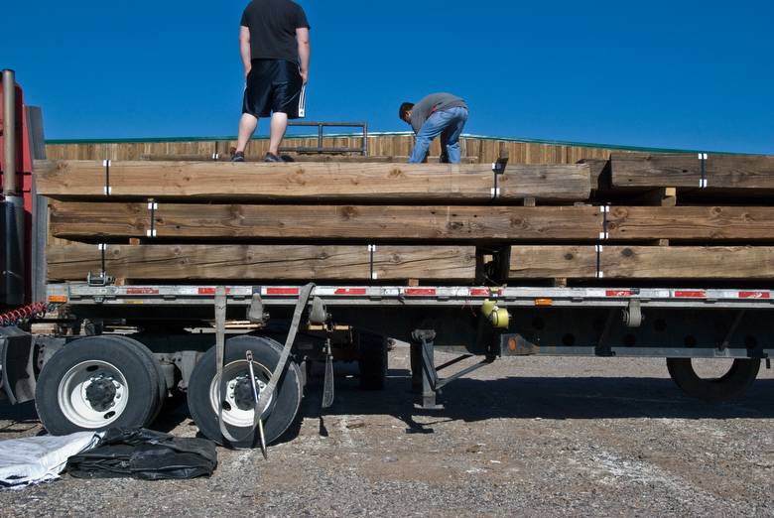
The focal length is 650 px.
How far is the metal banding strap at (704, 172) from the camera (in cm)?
588.7
